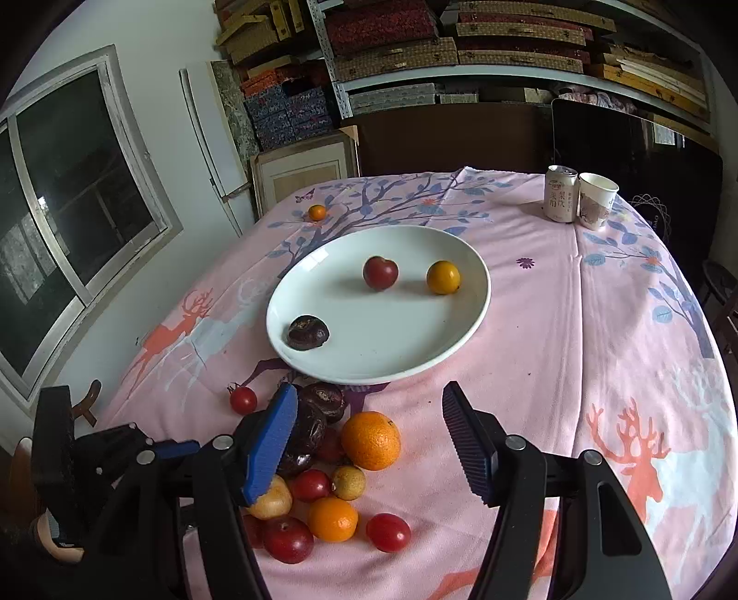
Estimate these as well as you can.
Hey, which is nearer the camera, point (558, 263) or point (153, 212)?
Answer:
point (558, 263)
What's the distance to point (462, 187) from the camera position? (Unit: millimeters) Digits only.
Answer:
535
Find the distance between point (321, 463) and the camera. (Unit: millimeters) Digits only.
Answer:
204
is point (538, 441) nearer to camera compared to point (538, 312)
(yes/no)
Answer:
yes
